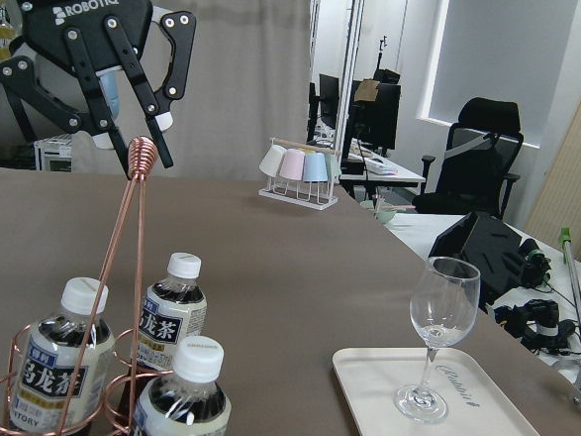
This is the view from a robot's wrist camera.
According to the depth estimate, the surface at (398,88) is 2.3 meters from the camera.
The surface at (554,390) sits 0.7 meters from the camera.
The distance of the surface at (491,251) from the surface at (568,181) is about 2.0 meters.
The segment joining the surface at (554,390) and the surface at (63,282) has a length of 0.8 meters.
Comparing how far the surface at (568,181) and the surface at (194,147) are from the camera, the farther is the surface at (568,181).
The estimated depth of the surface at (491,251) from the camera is 1.1 meters.
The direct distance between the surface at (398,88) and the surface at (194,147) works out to 1.0 meters.
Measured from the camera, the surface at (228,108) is 2.1 meters away.
